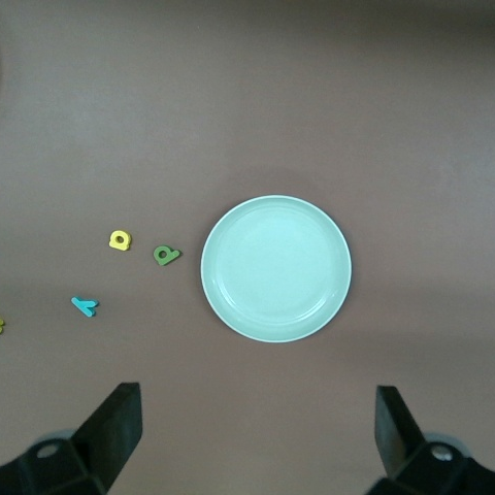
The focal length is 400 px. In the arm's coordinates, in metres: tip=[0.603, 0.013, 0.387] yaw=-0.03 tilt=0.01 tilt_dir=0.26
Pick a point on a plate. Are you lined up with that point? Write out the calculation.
Plate: pixel (275, 260)
Spot straight below the gripper: (275, 260)
Error right in the picture ≈ 0.001 m
Error up in the picture ≈ 0.000 m
Picture right, in the arm's axes = (cos(yaw), sin(yaw)) = (cos(-0.03), sin(-0.03)) = (1.000, -0.030)
Picture up, in the arm's axes = (-sin(yaw), cos(yaw)) = (0.030, 1.000)
Move = error right · picture right + error up · picture up = 0.001 · (1.000, -0.030) + 0.000 · (0.030, 1.000) = (0.001, 0.000) m
New position = tip + move = (0.603, 0.013) + (0.001, 0.000) = (0.604, 0.013) m
Length of the move = √(0.001² + 0.000²) = 0.001 m
Lined up (within 0.02 m)? 0.001 < 0.02, so yes
